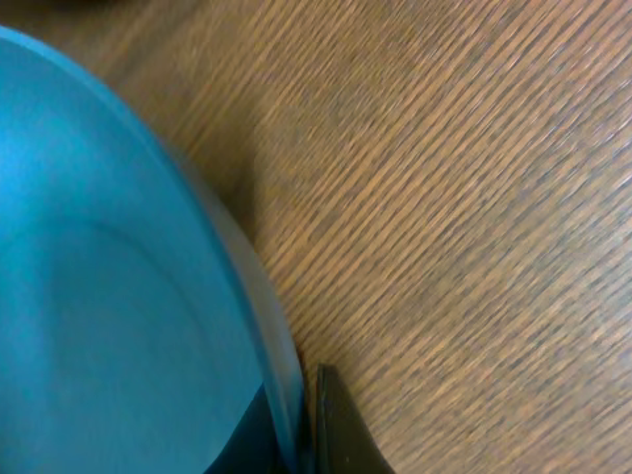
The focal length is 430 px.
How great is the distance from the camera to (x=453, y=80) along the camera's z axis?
0.105 m

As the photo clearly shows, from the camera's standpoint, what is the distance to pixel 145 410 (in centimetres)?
12.7

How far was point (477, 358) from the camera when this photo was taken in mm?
103

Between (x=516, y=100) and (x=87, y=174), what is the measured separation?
0.118 meters

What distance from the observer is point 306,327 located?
0.116m

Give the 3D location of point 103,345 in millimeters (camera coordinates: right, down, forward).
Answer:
(-67, 34, 131)

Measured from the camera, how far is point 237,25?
0.123m

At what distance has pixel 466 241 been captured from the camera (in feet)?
0.341

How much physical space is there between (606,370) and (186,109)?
127 millimetres

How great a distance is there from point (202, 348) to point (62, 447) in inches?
2.70

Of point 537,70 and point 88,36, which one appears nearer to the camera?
point 537,70

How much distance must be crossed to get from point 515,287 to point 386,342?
0.033m

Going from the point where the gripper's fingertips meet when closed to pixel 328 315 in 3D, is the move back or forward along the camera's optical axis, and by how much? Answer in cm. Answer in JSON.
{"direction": "forward", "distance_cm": 1.9}

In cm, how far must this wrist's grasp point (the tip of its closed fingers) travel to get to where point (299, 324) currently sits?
2.4

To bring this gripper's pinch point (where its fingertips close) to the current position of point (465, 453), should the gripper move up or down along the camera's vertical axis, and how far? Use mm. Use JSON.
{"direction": "down", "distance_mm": 17}

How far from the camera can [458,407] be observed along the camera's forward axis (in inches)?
4.10

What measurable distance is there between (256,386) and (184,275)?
0.118ft

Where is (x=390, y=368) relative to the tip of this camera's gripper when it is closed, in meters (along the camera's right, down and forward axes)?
(0.024, -0.001, 0.014)

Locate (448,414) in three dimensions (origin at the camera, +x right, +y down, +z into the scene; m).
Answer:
(0.032, 0.043, 0.105)

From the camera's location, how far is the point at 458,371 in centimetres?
10.4

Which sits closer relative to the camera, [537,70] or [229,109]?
[537,70]

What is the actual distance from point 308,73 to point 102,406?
12.0 centimetres

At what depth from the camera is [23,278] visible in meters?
0.139

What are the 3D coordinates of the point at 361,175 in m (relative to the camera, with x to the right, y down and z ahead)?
(0.012, -0.016, 0.112)

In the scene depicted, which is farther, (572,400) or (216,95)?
(216,95)
